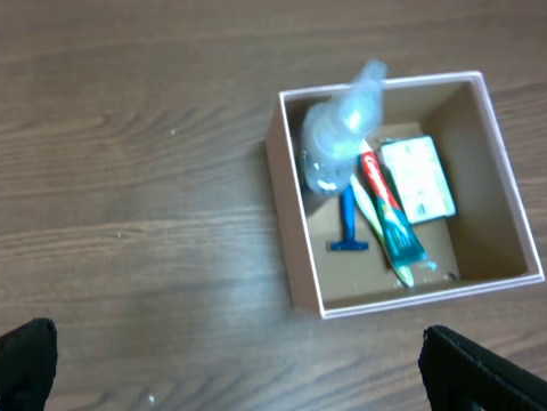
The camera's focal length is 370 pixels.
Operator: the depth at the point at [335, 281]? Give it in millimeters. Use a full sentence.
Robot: Looking through the camera, the point at [335, 281] is about 389 millimeters away.
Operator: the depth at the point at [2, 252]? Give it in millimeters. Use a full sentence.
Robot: Looking through the camera, the point at [2, 252] is about 346 millimeters away.
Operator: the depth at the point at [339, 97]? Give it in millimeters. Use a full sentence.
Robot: Looking through the camera, the point at [339, 97] is about 257 millimeters away.
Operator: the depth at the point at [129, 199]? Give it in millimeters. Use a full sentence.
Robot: Looking through the camera, the point at [129, 199] is about 376 millimeters away.
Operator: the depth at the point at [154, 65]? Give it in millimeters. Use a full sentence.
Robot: Looking through the camera, the point at [154, 65] is about 413 millimeters away.
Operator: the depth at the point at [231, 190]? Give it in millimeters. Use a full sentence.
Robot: Looking through the camera, the point at [231, 190] is about 394 millimeters away.
